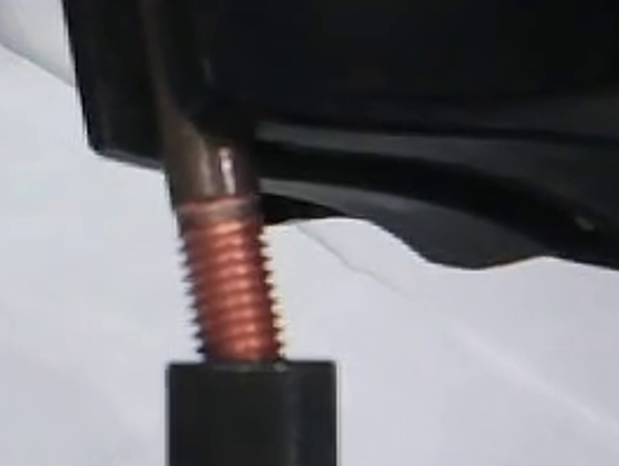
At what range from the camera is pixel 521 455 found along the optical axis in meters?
0.711

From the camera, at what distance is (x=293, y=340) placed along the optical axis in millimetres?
712

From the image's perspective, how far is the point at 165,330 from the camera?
26.09 inches

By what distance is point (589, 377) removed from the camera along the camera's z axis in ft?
2.556

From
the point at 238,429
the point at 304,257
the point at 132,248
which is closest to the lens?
the point at 238,429

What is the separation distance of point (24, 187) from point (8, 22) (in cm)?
19.8

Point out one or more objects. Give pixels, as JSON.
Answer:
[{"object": "held bolt", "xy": [189, 140]}]

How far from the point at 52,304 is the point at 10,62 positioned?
0.278m

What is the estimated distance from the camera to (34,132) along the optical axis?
78.5 centimetres

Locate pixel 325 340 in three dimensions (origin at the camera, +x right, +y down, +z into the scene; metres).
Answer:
(0.010, 0.067, 0.728)

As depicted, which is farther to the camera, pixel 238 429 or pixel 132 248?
pixel 132 248

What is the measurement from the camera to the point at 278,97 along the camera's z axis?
0.381 ft

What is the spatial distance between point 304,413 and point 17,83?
75.3 cm

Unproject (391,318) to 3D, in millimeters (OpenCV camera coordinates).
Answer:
(55, 58, 781)

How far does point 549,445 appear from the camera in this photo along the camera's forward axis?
2.408ft

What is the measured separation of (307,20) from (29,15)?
785 mm

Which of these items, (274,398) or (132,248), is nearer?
(274,398)

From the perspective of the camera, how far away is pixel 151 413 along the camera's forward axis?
1.956 feet
